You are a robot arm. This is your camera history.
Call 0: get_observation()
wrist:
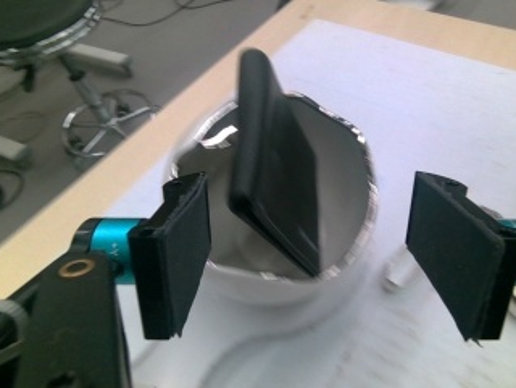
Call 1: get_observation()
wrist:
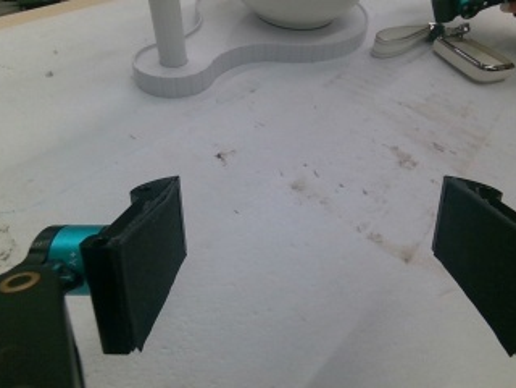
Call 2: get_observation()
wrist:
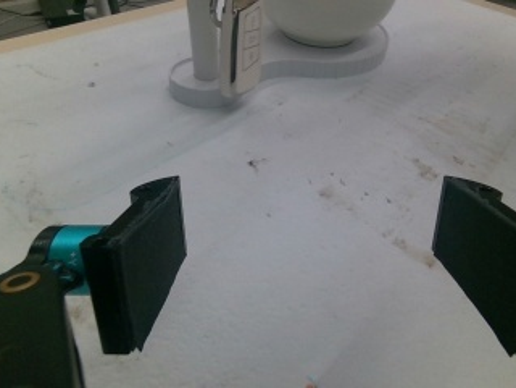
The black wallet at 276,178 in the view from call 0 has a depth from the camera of 17.5cm.
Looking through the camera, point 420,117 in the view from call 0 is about 34.6cm away.
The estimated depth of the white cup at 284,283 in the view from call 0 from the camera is 18.3cm.
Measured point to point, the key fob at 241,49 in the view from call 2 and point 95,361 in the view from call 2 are 19.3cm apart.
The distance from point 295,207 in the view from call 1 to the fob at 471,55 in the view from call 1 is 23.2cm.
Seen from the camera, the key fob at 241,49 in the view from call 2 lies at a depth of 23.3cm.
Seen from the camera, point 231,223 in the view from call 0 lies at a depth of 25.4cm.
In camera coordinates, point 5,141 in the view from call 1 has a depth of 21.7cm.
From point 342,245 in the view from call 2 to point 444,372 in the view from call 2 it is 7.3cm.
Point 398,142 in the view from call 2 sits 25.1cm from the camera.
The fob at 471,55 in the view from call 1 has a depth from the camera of 29.2cm.
